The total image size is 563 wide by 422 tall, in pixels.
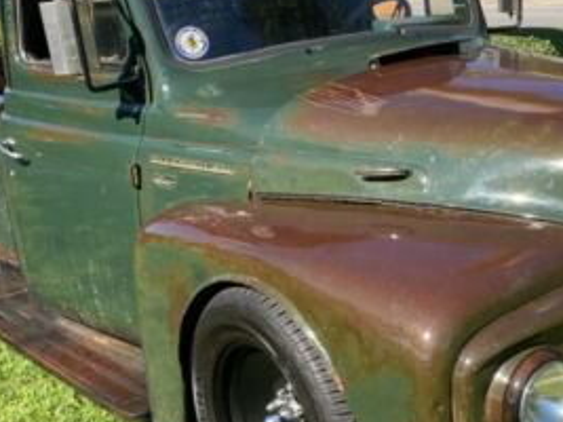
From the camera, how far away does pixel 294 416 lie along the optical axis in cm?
265

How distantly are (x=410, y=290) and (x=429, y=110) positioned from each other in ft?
2.43

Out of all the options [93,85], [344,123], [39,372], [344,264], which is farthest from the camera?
[39,372]

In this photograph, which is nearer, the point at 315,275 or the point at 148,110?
the point at 315,275

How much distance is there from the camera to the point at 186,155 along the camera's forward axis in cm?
314

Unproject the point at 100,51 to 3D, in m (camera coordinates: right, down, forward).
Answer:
(-0.59, -0.52, 3.48)

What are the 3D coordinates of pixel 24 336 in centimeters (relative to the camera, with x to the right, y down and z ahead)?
(-96, 48, 392)

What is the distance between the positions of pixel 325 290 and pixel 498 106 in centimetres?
77

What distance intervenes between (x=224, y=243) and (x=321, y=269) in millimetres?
374

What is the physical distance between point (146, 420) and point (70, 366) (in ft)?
1.67

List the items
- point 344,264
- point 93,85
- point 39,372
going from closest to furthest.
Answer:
point 344,264 < point 93,85 < point 39,372

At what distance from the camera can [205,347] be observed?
2.82 m

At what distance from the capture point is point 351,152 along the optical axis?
2.79 metres

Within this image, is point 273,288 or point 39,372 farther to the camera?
point 39,372

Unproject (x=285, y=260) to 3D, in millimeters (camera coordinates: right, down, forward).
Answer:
(12, 123, 2511)

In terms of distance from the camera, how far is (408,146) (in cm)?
272

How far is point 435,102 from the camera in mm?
2840

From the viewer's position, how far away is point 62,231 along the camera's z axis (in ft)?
12.5

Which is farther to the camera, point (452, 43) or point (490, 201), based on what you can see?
point (452, 43)

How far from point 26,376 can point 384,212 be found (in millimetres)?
2256

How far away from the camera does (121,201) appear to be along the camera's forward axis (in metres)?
3.43

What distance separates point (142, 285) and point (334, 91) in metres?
0.80

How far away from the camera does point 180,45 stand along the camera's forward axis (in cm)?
324
